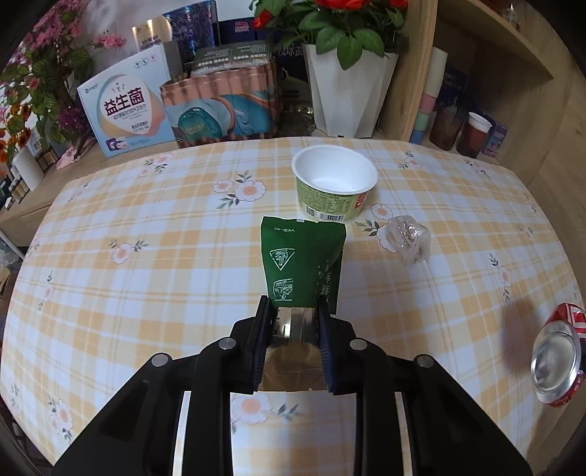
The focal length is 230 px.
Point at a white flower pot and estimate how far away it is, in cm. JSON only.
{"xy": [348, 92], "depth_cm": 30.5}
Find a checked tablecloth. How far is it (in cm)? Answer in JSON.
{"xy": [154, 234], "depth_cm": 22.9}
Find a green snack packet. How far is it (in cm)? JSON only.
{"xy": [302, 262], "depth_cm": 11.8}
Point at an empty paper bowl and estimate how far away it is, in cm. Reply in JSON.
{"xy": [335, 183], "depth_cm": 25.0}
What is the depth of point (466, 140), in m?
0.382
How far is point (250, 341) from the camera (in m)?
0.083
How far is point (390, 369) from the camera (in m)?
0.064
